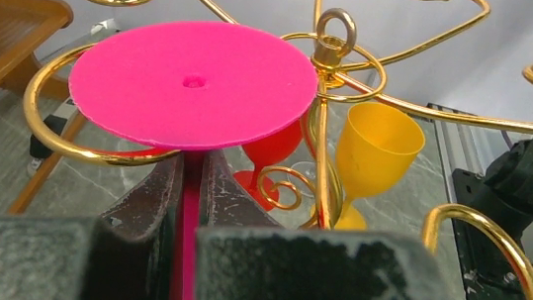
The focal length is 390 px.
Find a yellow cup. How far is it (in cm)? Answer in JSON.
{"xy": [385, 131], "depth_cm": 45.1}
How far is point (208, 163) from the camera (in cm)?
11.0
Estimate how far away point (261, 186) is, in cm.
49.6
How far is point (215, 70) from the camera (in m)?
0.119
